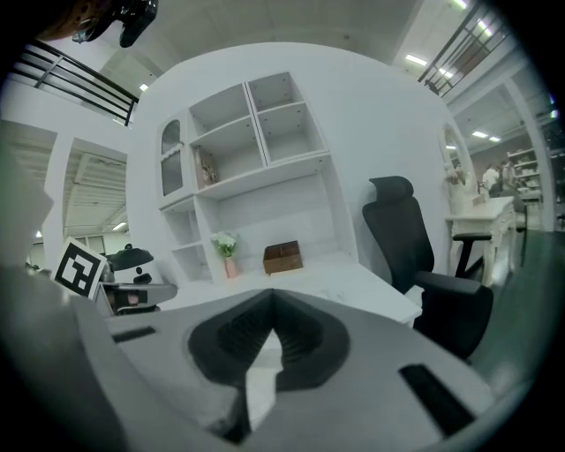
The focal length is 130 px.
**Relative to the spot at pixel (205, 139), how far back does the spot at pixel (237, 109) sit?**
119 mm

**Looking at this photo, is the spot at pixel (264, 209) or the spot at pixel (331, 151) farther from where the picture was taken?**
the spot at pixel (264, 209)

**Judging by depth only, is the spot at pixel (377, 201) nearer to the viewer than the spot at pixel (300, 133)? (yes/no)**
yes

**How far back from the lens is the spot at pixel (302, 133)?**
744 mm

